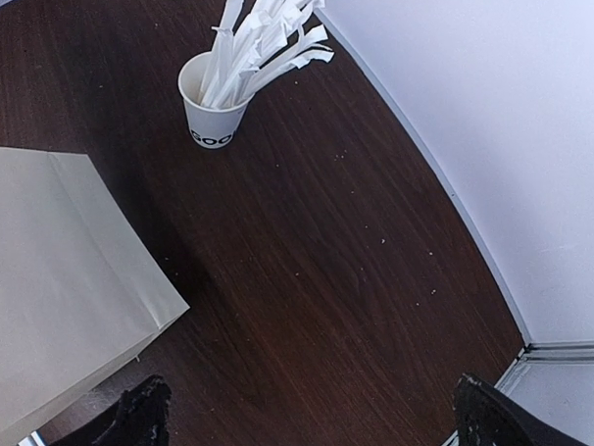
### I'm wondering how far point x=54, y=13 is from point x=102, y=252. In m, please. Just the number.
0.514

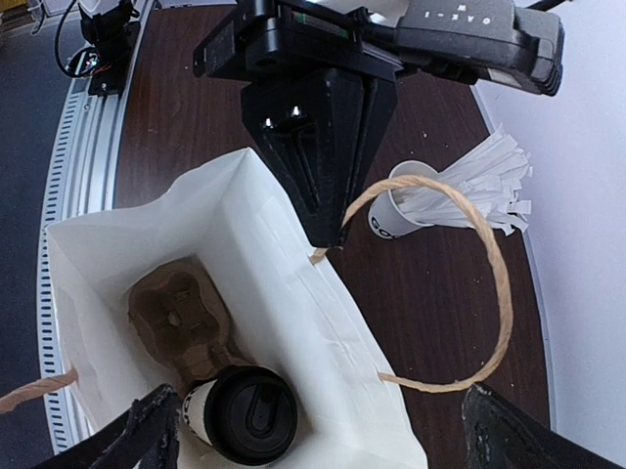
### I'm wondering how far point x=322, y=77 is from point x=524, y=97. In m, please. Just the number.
0.631

